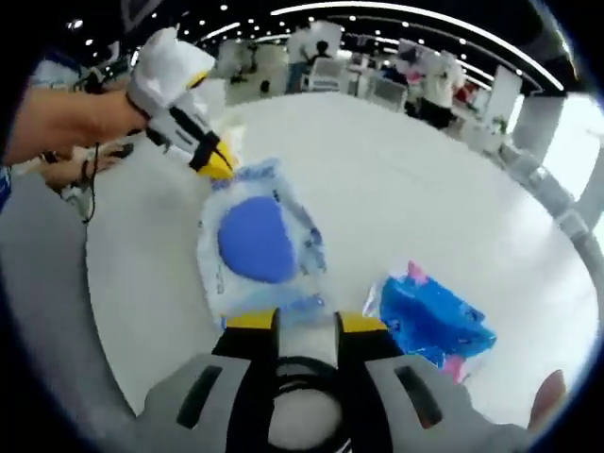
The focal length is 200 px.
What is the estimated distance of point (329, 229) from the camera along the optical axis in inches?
9.50

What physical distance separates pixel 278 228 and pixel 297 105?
0.635m

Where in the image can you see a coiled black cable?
(302,382)

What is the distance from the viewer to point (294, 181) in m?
0.305

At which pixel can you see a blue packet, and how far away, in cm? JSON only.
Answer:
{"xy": [433, 322], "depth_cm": 13.3}

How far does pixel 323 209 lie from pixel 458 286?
20.7cm

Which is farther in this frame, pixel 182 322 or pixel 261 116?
pixel 261 116

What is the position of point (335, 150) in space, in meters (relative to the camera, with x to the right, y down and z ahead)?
(0.062, -0.150, 0.397)

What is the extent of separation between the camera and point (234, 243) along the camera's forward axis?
0.201 m

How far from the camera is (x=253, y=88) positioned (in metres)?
3.988

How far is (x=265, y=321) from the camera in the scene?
0.298 feet

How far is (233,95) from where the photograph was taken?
3.609 m

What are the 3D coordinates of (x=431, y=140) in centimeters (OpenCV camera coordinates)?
(45.0, -29.5, 57.1)

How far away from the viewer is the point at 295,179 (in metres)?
0.310

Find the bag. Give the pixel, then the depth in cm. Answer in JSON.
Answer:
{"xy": [307, 256], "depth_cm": 20.3}

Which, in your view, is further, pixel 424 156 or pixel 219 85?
pixel 219 85

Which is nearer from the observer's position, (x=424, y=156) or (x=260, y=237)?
(x=260, y=237)

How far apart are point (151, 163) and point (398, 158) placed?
567 millimetres

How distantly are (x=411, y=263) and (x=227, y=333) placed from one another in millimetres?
183

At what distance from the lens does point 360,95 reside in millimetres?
2948
